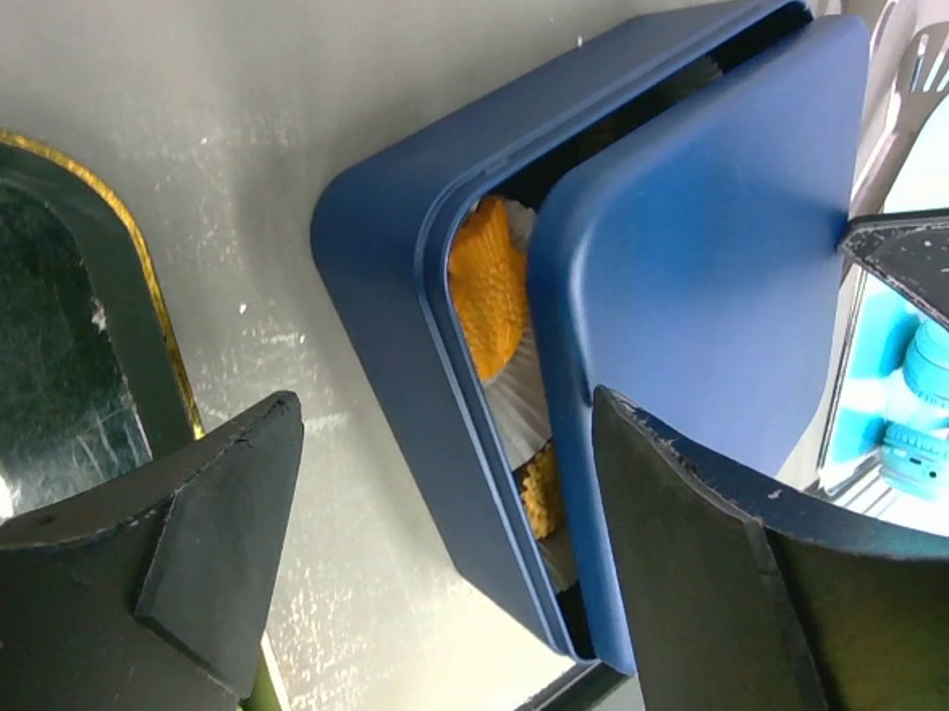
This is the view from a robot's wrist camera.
Prompt: Determine if the end effector, advanced 60 millimetres along its pointing direction, would still be short of the tin at (383, 259). Answer yes or no.
Response: No

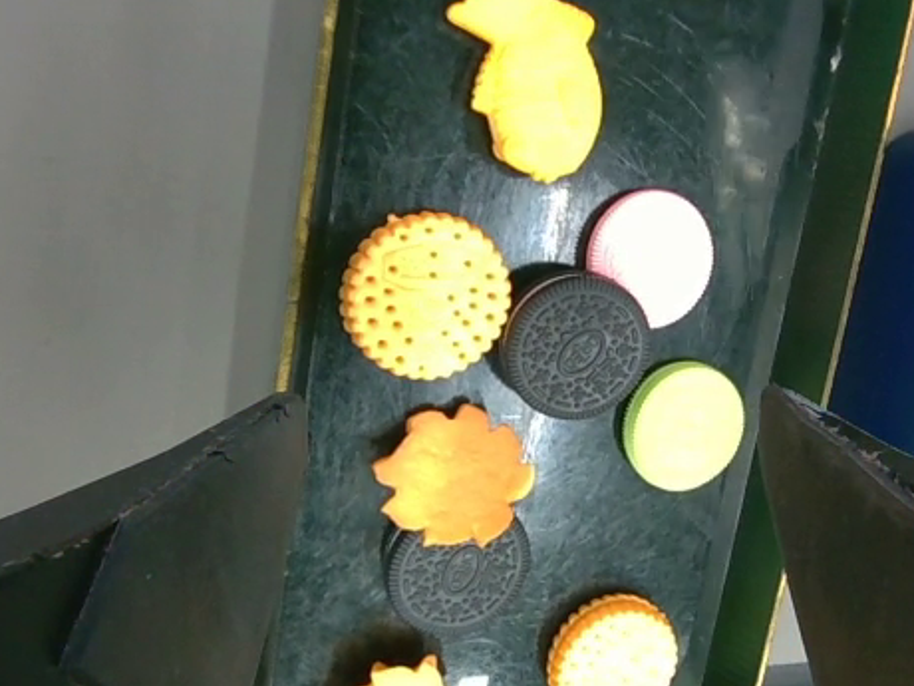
Prompt: Determine if the end effector, advanced 60 millimetres along its pointing direction, would still be short of the tray at (734, 70). Answer yes or no.
Response: Yes

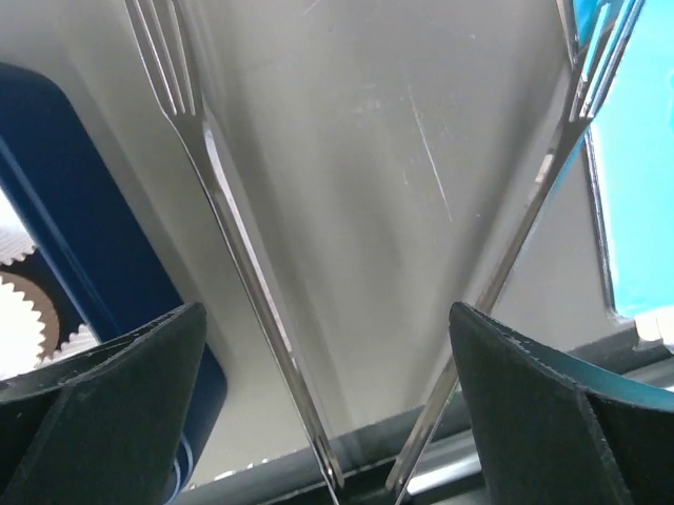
Prompt: Determine if the end effector, advanced 50 millimetres along its pointing direction, would still be short of the box at (84, 233). Answer yes or no.
Response: No

